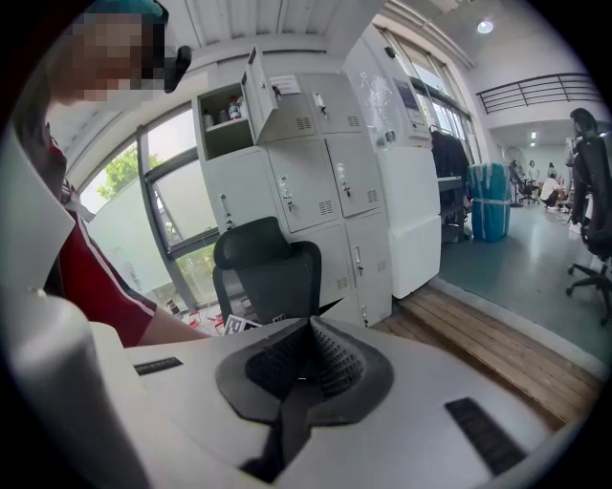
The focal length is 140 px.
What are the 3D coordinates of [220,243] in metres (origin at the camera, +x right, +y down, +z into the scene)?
(-0.376, -0.015, 0.568)

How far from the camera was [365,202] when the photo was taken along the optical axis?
30.09 inches

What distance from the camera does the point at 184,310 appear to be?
4.234 ft

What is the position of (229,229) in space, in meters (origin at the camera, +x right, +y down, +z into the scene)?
(-0.369, -0.079, 0.626)

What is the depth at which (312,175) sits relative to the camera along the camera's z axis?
0.665 meters

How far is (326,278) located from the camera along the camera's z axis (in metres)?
0.809

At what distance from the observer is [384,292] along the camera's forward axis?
96.4cm

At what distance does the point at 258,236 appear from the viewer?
0.538 m

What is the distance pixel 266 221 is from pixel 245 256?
6.73 inches

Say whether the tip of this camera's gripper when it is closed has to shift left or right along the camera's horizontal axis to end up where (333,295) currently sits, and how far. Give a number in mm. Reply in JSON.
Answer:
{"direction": "right", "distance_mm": 161}

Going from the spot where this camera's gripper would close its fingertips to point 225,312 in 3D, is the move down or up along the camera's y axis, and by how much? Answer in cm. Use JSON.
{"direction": "down", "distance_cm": 26.4}

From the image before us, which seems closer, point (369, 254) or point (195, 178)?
point (369, 254)

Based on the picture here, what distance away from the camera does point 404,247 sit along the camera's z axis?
0.837 m

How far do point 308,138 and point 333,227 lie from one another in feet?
1.569

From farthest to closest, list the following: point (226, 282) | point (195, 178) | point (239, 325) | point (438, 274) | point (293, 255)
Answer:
point (195, 178), point (438, 274), point (226, 282), point (293, 255), point (239, 325)

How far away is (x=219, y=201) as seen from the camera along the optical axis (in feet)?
1.935

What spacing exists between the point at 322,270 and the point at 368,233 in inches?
13.68

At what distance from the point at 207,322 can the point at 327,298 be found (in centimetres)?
97.0

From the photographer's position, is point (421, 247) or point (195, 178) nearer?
point (421, 247)

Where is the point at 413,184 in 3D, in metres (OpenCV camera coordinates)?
(0.683, -0.401, 0.774)

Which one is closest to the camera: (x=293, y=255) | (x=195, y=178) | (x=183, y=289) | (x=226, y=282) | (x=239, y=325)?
(x=239, y=325)

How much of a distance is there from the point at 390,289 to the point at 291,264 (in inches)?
32.96

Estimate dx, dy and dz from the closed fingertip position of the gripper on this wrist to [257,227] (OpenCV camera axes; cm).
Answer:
(-18.8, -12.6, 43.6)

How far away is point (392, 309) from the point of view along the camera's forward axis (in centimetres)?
107.3

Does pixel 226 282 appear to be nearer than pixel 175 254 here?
Yes

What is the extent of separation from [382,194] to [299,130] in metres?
0.576

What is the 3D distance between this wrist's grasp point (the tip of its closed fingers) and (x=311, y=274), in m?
0.444
